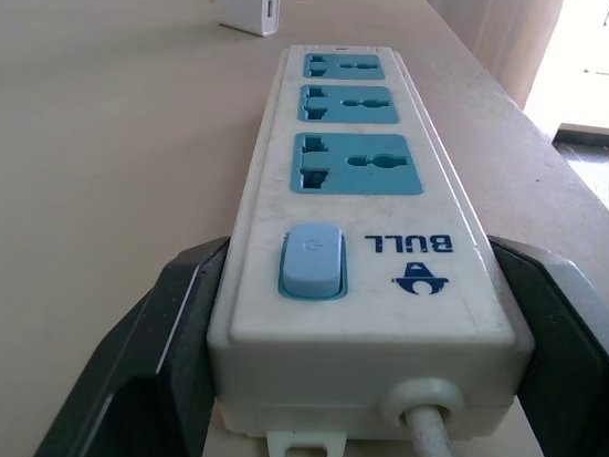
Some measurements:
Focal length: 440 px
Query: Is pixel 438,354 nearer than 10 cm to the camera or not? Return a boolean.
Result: True
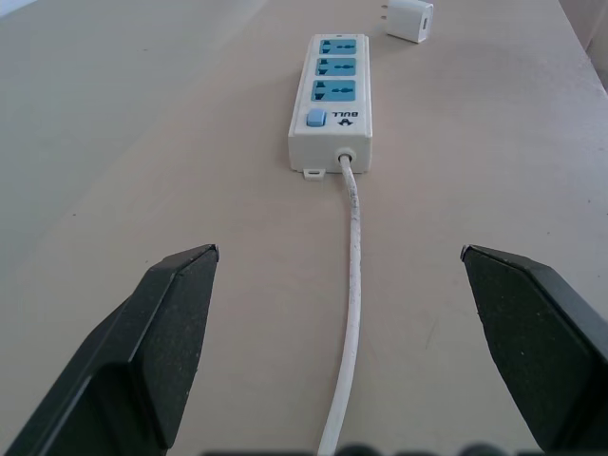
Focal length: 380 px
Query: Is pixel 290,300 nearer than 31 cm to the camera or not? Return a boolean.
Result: True
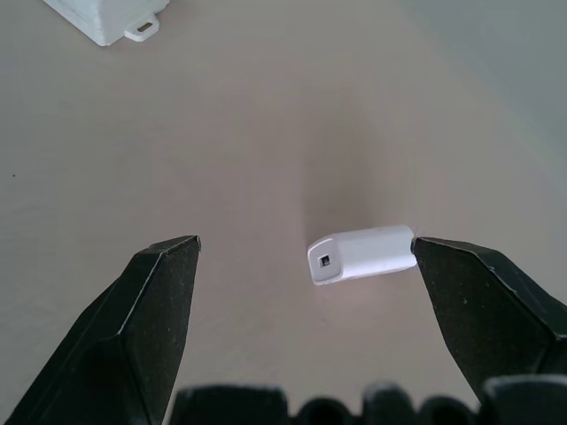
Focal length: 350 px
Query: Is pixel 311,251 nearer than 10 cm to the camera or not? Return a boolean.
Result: False
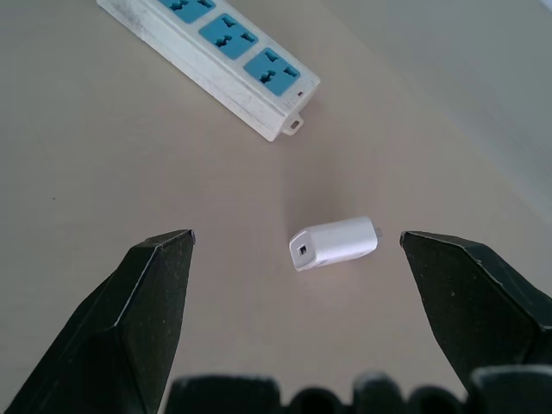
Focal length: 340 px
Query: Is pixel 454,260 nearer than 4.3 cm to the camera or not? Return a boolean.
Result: False
